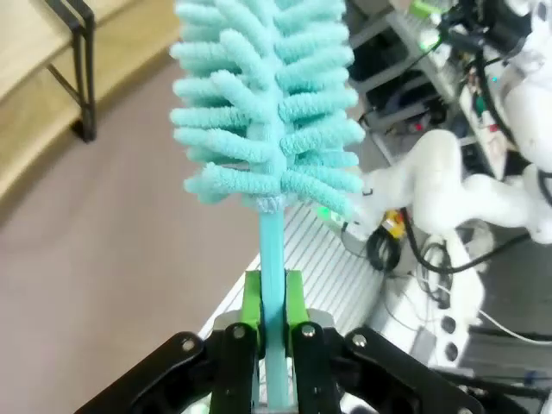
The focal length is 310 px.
Compute the depth of point <488, 166> in camera coordinates. Tell me briefly.
Point <488, 166> sits about 156 cm away.
Depth to point <448, 329>, please. Tell me briefly.
I'd estimate 107 cm.
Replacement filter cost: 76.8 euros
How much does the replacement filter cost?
76.8 euros
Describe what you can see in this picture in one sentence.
A gripper with green-tipped fingers holds a fluffy teal duster by its handle, with a brownish floor below, a wooden surface at the upper left, and a white robot arm and cables on the right.
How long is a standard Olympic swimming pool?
50 metres
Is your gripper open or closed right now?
Closed around a handle
Which has the larger depth value, the duster at <268, 113> or point <19, 128>? Tell me briefly.
That's point <19, 128>.
whats closer to the camera point <390, 282> or point <12, 212>
Tell me briefly.
It looks like point <12, 212> is nearer.
